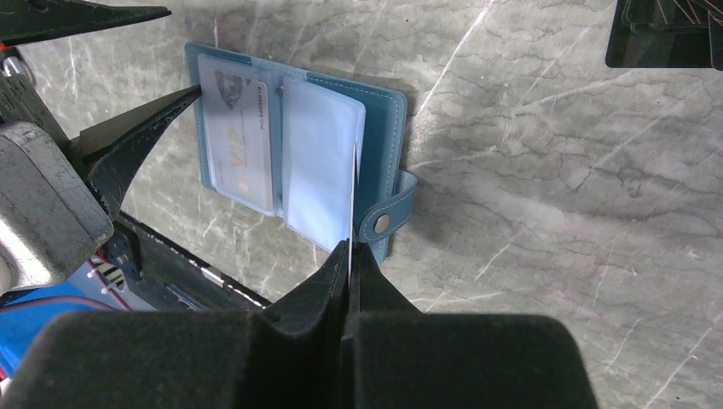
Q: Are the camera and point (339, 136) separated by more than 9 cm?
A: Yes
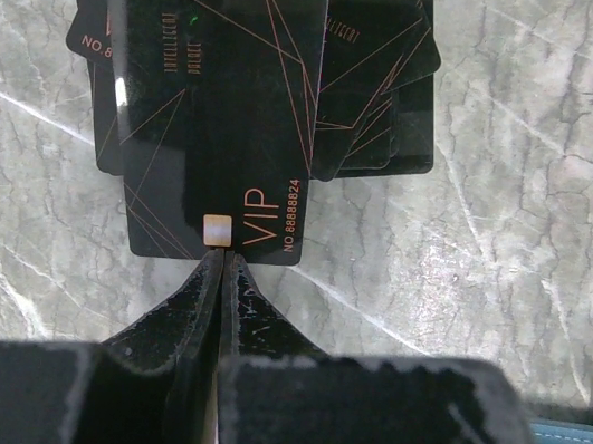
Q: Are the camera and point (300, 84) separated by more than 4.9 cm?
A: Yes
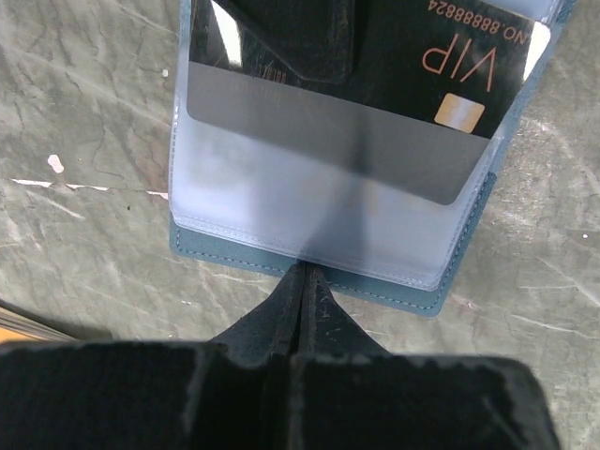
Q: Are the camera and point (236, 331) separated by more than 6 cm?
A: Yes
